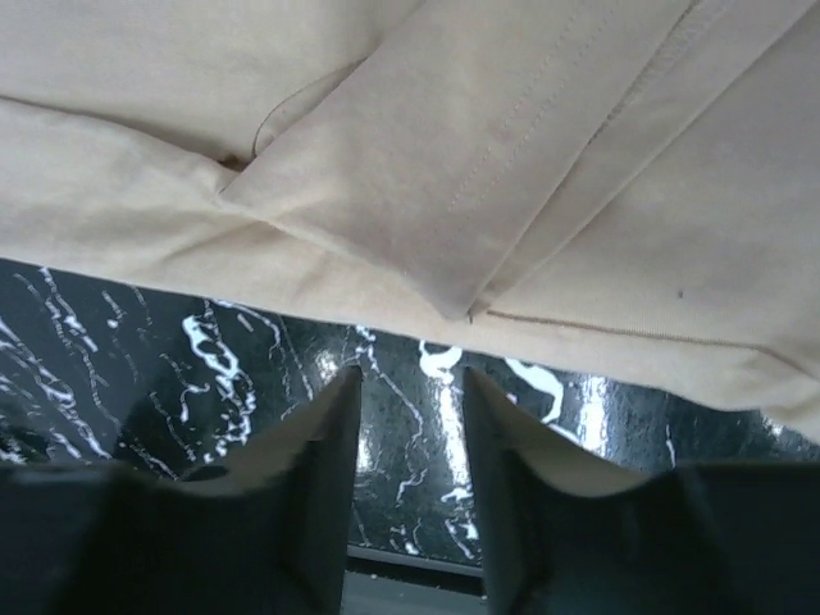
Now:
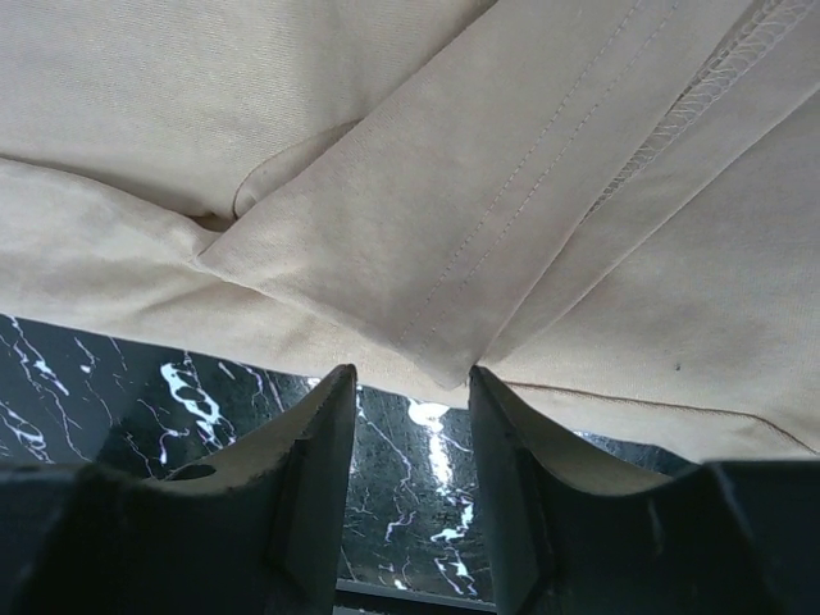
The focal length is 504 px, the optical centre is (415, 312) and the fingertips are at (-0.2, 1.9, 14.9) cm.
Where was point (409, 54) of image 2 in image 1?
out of view
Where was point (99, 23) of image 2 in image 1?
out of view
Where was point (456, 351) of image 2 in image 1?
[462, 280]
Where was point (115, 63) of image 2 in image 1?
[145, 7]
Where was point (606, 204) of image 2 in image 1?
[609, 129]
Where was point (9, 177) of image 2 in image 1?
[45, 126]
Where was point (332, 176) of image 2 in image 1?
[347, 106]
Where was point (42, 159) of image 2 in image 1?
[76, 107]
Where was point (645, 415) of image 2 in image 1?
[649, 350]
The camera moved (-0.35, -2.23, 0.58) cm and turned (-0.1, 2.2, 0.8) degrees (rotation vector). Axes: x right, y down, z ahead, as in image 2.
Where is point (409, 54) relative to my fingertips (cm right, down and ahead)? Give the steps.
In image 1: out of view, so can't triangulate
Depth ≈ 13.1 cm
Right of the camera = (x − centre x) × depth ÷ focal length = (409 − 415) × 13.1 ÷ 504 = -0.2 cm
Down from the camera = (y − centre y) × depth ÷ focal length = (54 − 312) × 13.1 ÷ 504 = -6.7 cm
From the fingertips = (right, down, depth) − fingertips = (-0.2, -6.7, 13.1) − (-0.2, 1.9, 14.9) = (0.0, -8.6, -1.8) cm
Between the fingers? no
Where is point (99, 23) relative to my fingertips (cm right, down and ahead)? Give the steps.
In image 1: out of view, so can't triangulate
Depth ≈ 14.9 cm
Right of the camera ≈ -9.5 cm
Down from the camera ≈ -8.7 cm
From the fingertips = (right, down, depth) − fingertips = (-9.5, -8.7, 14.9) − (-0.2, 1.9, 14.9) = (-9.3, -10.6, 0.0) cm
Between the fingers? no
